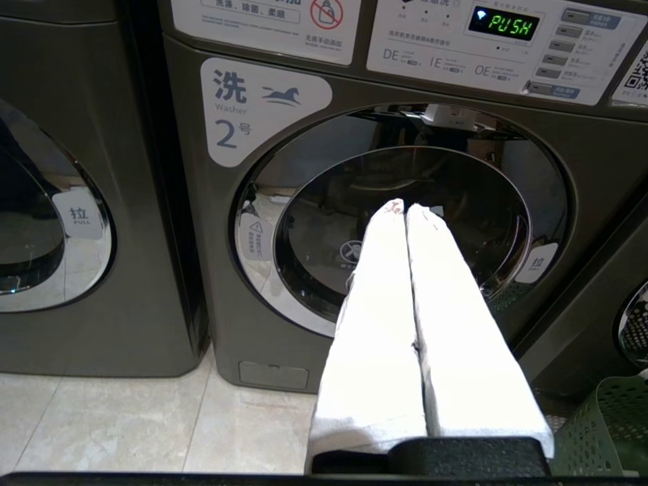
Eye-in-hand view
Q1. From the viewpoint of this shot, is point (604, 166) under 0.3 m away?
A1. No.

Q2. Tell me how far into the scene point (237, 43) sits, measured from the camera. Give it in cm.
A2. 47.9 cm.

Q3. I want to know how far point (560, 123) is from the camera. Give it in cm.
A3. 51.9 cm.

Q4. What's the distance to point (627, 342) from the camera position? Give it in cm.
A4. 83.8 cm.

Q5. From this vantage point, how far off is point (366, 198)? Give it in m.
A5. 0.647 m.

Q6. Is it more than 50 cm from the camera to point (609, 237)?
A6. Yes.

